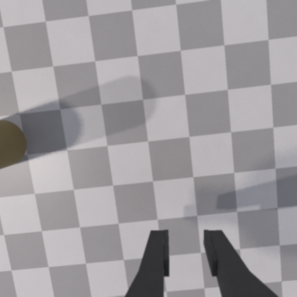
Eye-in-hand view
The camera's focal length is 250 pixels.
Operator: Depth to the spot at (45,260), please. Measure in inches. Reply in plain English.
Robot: Somewhere near 6.2 in.
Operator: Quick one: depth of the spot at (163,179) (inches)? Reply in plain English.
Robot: The camera is 5.7 in from the spot at (163,179).
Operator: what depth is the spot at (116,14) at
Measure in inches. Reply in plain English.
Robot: Looks like 5.3 in.
